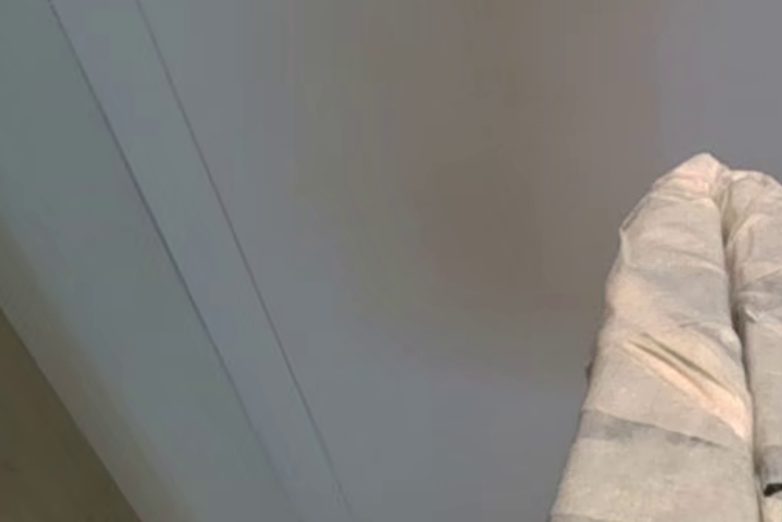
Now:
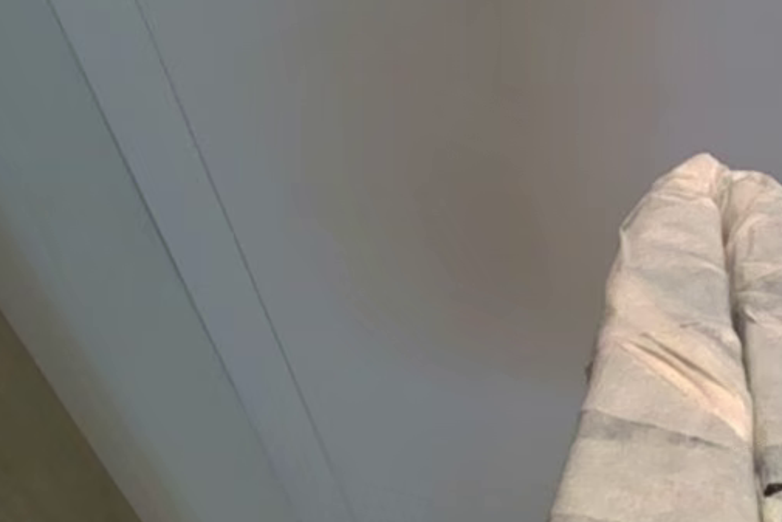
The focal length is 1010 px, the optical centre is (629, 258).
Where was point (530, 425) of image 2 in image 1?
[530, 425]
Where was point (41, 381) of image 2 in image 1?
[41, 381]
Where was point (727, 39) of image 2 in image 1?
[727, 40]
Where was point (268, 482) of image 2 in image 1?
[269, 482]
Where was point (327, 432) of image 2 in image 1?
[327, 432]
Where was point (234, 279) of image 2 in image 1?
[234, 279]
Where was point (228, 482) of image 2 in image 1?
[228, 482]
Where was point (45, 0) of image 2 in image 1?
[45, 0]
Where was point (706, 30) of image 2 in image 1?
[707, 30]
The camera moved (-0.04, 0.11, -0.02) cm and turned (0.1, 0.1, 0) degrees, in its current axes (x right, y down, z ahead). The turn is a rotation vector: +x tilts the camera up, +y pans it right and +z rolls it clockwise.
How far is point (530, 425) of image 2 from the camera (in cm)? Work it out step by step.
In image 1: (530, 425)
Lens distortion: small
Corrected for the turn = (530, 425) rotated by (-0.1, -0.1, 0) degrees = (528, 427)
Disparity in x = 528 - 530 = -2 px, too small to triangulate
Depth ~ 65.0 cm
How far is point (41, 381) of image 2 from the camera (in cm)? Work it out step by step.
In image 1: (41, 381)
Lens distortion: small
Corrected for the turn = (41, 381) rotated by (-0.1, -0.1, 0) degrees = (39, 383)
Disparity in x = 39 - 41 = -2 px, too small to triangulate
Depth ~ 55.4 cm
